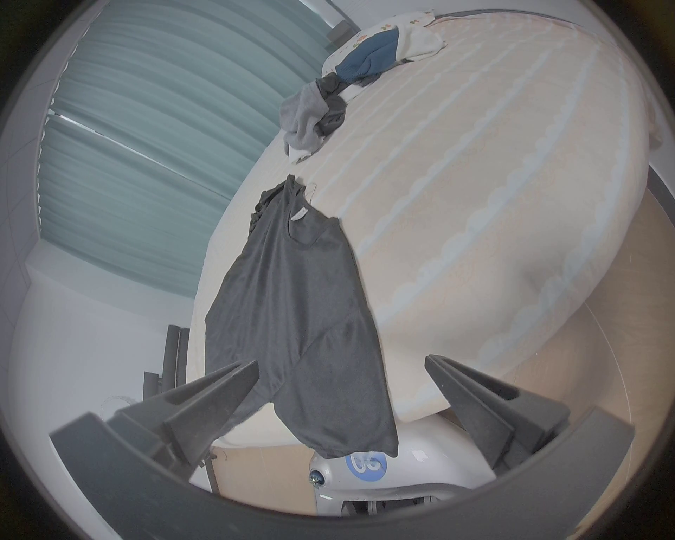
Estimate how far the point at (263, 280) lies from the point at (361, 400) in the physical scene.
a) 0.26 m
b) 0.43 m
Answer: a)
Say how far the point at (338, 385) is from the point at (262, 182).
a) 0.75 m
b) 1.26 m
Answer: a)
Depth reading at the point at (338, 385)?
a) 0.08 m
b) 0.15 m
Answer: b)
